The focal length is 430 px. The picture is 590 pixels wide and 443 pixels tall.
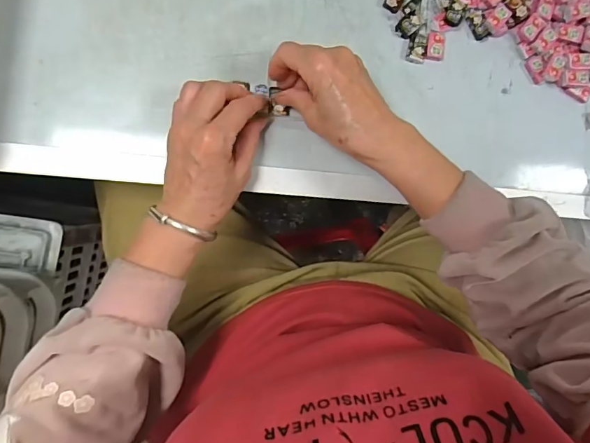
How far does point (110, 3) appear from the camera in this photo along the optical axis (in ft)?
1.27

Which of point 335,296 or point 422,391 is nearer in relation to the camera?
point 422,391

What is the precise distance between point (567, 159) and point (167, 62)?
0.41 m

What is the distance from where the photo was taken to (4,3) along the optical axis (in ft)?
1.26

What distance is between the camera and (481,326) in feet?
1.13

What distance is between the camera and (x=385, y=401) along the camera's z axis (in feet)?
0.82

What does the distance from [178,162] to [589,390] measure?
1.055 feet

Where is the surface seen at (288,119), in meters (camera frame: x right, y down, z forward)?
(-0.005, -0.096, 0.398)

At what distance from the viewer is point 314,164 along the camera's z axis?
1.323 ft

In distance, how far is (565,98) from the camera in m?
0.41

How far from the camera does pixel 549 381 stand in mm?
273

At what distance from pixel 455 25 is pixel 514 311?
268mm

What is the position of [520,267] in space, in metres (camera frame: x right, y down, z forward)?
(0.164, 0.033, 0.299)

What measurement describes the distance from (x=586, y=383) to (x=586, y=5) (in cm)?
35.7

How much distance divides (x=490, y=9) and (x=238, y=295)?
1.260 ft

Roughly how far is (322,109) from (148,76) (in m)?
0.17

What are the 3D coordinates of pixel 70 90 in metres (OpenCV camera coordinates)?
(-0.194, -0.116, 0.392)

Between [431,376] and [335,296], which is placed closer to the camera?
[431,376]

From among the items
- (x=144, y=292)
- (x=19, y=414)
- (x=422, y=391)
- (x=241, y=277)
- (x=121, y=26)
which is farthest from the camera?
(x=241, y=277)

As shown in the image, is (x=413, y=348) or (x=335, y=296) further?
(x=335, y=296)

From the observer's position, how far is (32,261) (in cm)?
61.7

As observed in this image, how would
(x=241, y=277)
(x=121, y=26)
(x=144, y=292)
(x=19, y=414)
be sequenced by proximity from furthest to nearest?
(x=241, y=277)
(x=121, y=26)
(x=144, y=292)
(x=19, y=414)

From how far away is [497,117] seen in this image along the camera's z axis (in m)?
0.41
